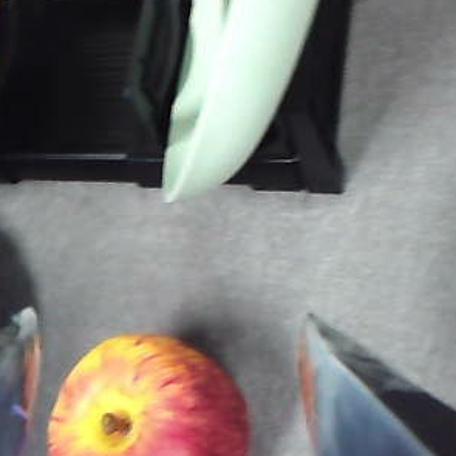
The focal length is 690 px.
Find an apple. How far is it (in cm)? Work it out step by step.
Location: (149, 427)
Edge pixels: (48, 433), (249, 433)
Span in the image = 249 − 48 = 201 px
True span ≈ 7.4 cm
Distance = focal length × true span ÷ span in the image = 690 × 7.4 ÷ 201 = 25.4 cm
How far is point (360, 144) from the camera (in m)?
0.317
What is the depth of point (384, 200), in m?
0.303
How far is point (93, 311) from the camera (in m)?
0.336
